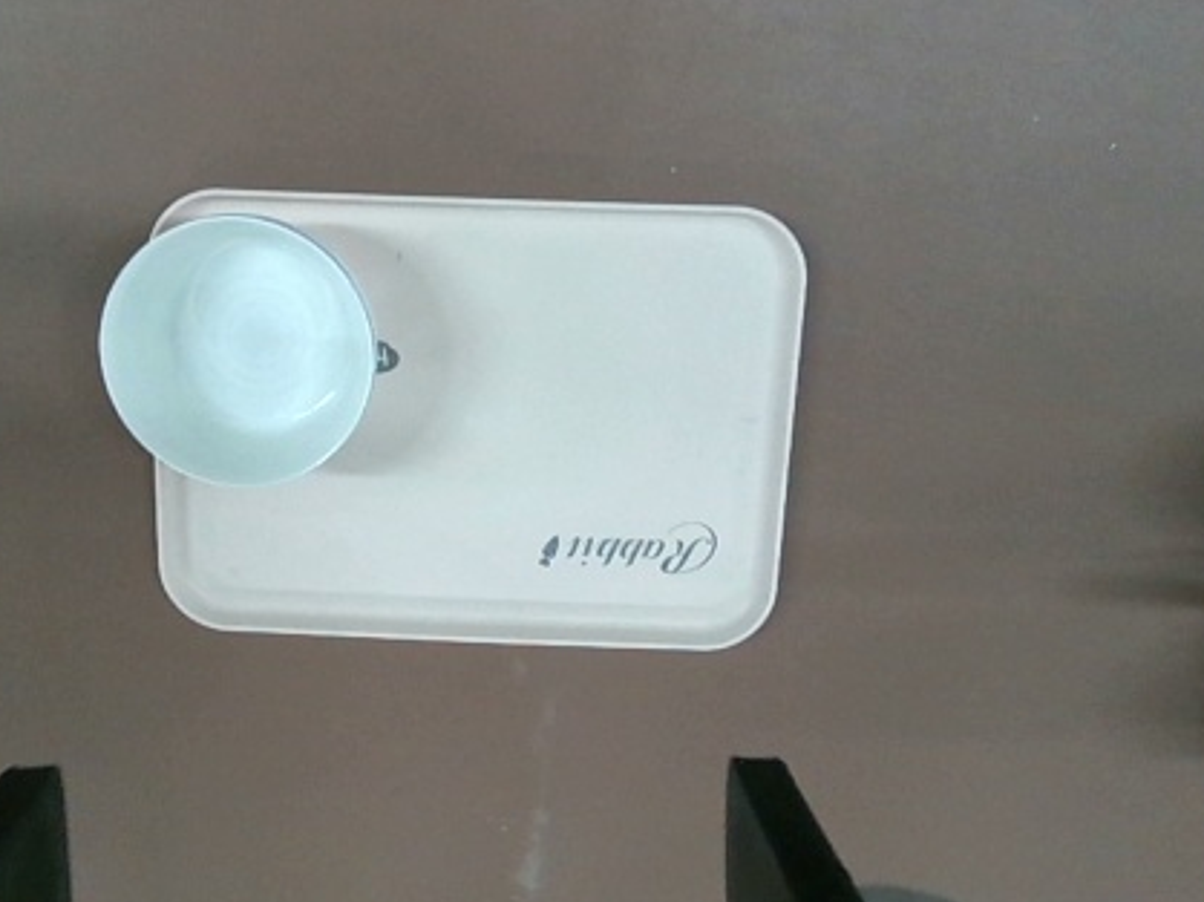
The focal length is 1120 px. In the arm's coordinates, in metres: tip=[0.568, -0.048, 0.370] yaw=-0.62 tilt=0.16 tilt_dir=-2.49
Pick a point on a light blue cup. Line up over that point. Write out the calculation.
Light blue cup: at (243, 355)
Spot straight below the gripper: (486, 305)
Offset right in the image ~ -0.113 m
Offset up in the image ~ -0.019 m
Image right, in the arm's axes = (cos(yaw), sin(yaw)) = (cos(-0.62), sin(-0.62)) = (0.814, -0.581)
Image up, in the arm's axes = (-sin(yaw), cos(yaw)) = (0.581, 0.814)
Move = offset right * image right + offset up * image up = -0.113 * (0.814, -0.581) + (-0.019) * (0.581, 0.814) = (-0.103, 0.050) m
Target = tip + move = (0.568, -0.048) + (-0.103, 0.050) = (0.465, 0.002) m
Length of the move = sqrt((-0.103)**2 + 0.050**2) = 0.114 m
Already lined up (within 0.02 m)? 0.114 >= 0.02, so no
